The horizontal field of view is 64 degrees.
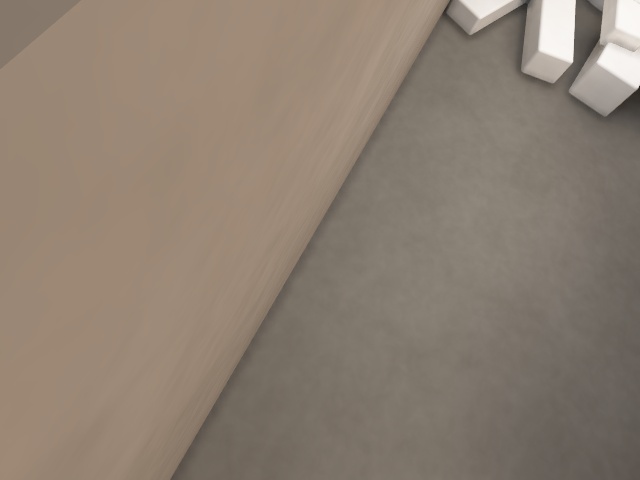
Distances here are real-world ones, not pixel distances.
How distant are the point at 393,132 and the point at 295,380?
1112 mm

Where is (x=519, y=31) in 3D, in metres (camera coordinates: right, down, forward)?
(1.017, -1.063, 2.605)

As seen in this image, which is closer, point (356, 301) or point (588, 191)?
point (356, 301)

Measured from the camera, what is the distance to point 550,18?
244.2 cm

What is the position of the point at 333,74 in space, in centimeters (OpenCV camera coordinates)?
(1.1, -13.2, 40.7)

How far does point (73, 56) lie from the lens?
3.96 inches

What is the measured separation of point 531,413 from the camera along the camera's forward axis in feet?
5.846

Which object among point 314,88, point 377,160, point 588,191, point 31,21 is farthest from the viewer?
point 588,191

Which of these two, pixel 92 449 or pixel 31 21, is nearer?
pixel 31 21

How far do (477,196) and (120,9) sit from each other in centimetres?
213.2

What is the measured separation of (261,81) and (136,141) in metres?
0.099

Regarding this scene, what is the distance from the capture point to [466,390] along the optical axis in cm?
176.6

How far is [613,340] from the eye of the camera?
1974mm

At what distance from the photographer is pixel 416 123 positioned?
2209 millimetres

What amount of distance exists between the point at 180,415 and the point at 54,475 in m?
0.487

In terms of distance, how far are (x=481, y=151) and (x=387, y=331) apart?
94.9cm

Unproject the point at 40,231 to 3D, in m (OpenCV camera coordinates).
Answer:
(-0.067, -0.002, 0.123)

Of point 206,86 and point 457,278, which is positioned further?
point 457,278

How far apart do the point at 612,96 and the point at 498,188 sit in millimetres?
779

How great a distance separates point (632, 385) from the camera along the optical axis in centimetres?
191.2

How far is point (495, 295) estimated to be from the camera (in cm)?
194.4

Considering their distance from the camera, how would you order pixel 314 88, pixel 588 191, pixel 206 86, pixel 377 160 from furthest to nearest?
pixel 588 191 → pixel 377 160 → pixel 314 88 → pixel 206 86

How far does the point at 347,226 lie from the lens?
6.331ft
